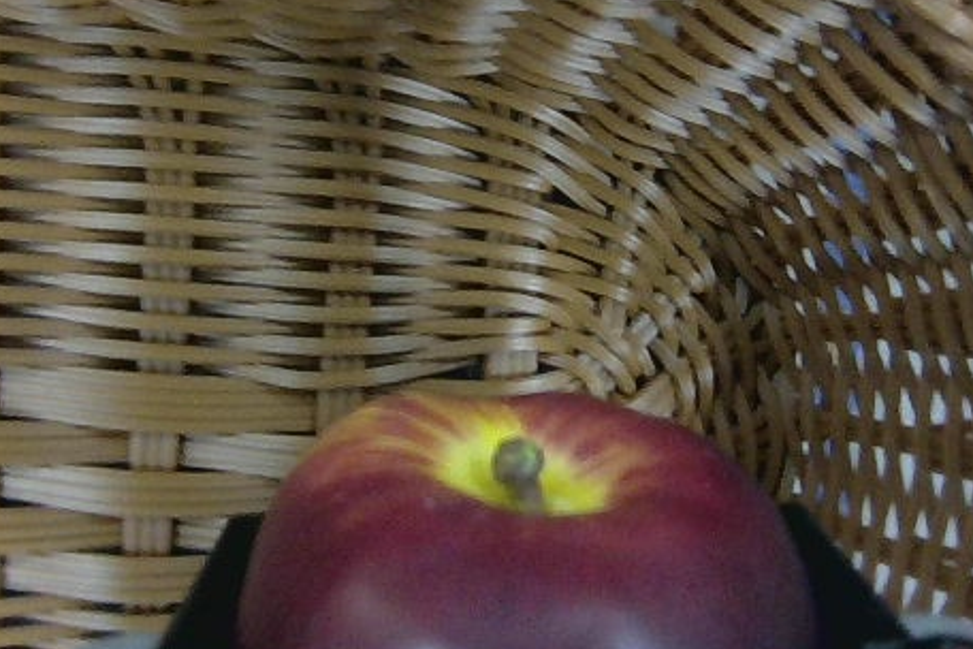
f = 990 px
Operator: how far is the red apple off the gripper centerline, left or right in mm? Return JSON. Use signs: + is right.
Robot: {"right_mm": 3}
